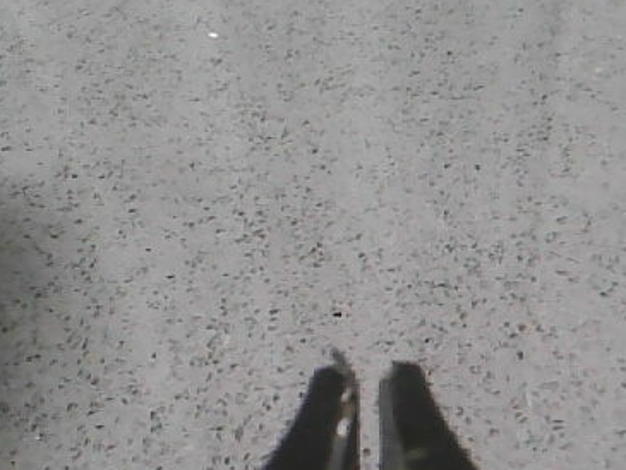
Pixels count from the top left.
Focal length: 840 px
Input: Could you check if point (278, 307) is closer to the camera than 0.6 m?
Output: Yes
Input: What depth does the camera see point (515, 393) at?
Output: 0.239 m
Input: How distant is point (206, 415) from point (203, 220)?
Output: 0.082 m
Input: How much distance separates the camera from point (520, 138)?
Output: 0.319 m
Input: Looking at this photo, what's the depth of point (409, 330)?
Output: 0.259 m
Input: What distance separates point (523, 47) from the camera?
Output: 0.363 m
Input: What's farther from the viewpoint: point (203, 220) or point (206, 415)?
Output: Point (203, 220)
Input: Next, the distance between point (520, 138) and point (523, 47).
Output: 0.064 m
